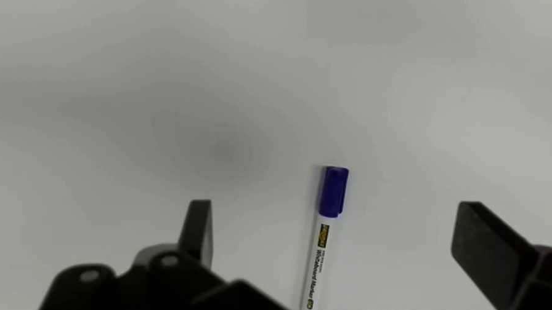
which farther the point at (32, 258) or the point at (357, 226): the point at (357, 226)
camera depth of the point at (8, 236): 12 in
estimated 3D distance, the point at (374, 147) to the point at (357, 226): 3 in
farther from camera (the point at (111, 81) vs the point at (374, 147)): the point at (374, 147)
3D distance between the point at (111, 81) and the point at (189, 173): 3 in
viewer distance to the point at (189, 173): 13 in
the point at (50, 95) camera depth: 12 in
